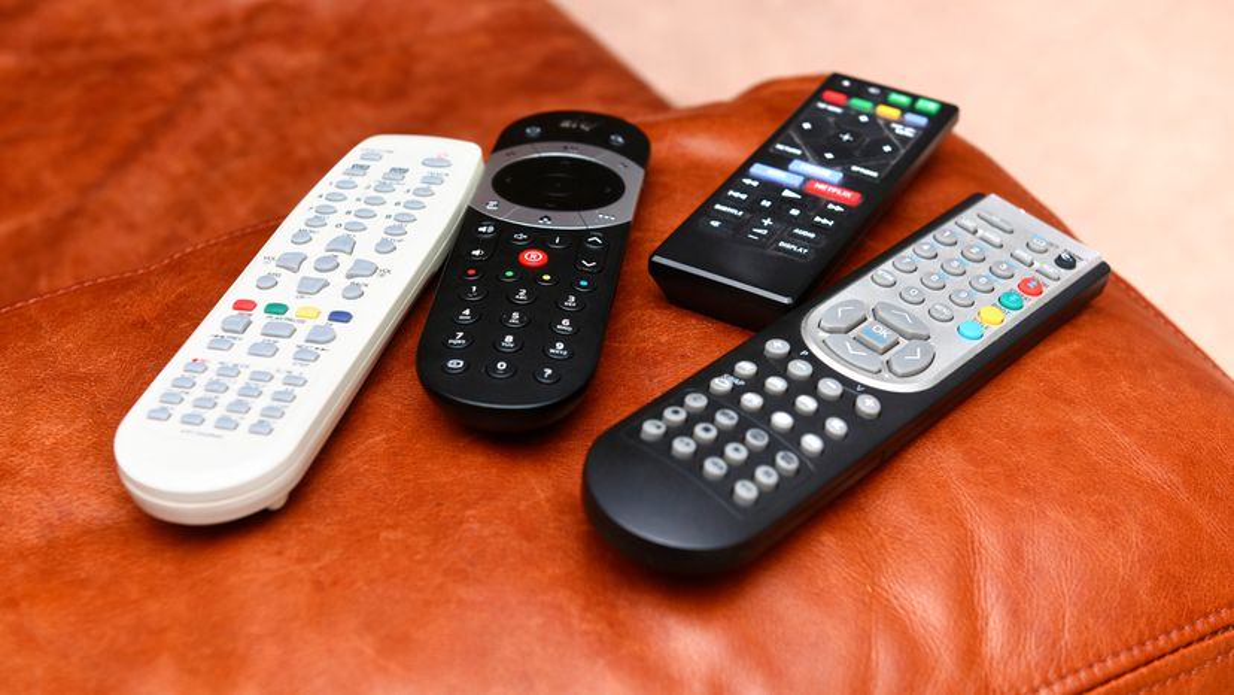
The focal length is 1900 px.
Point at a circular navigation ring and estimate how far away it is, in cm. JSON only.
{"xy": [559, 184], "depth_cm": 63.9}
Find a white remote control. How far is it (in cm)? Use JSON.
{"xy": [294, 333], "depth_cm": 56.7}
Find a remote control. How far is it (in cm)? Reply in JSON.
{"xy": [833, 388], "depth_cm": 55.2}
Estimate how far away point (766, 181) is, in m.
0.647
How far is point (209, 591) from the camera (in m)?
0.523
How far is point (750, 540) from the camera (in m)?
0.511
